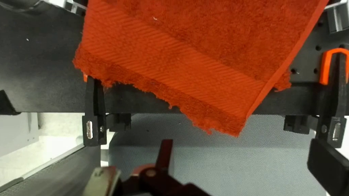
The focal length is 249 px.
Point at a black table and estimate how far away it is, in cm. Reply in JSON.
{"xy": [35, 67], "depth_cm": 30.5}
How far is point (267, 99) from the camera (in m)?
0.303
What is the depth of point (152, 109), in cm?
31.2
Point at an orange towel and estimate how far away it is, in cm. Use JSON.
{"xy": [191, 44], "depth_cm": 26.7}
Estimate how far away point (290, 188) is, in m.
0.560
